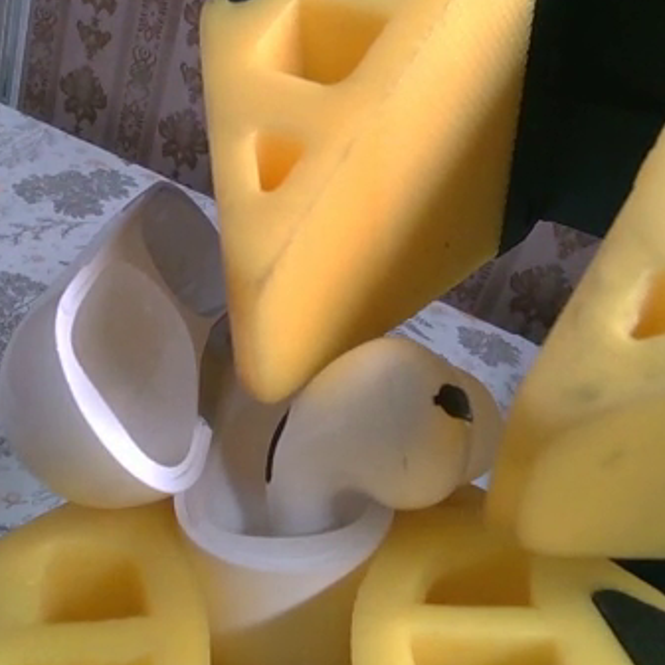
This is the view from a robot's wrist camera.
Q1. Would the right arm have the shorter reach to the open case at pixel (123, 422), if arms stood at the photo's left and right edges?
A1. no

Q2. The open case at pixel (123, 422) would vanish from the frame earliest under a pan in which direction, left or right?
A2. right

